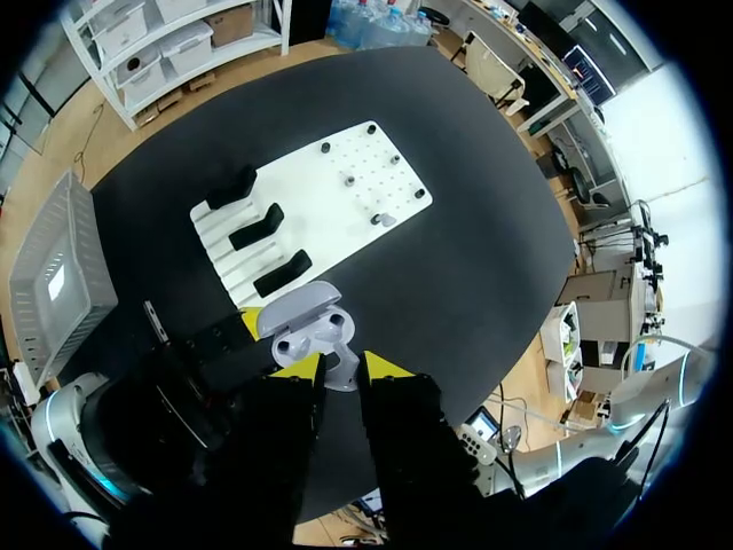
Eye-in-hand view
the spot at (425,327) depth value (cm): 30.9
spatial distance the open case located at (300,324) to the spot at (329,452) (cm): 25.8
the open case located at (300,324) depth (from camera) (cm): 12.5
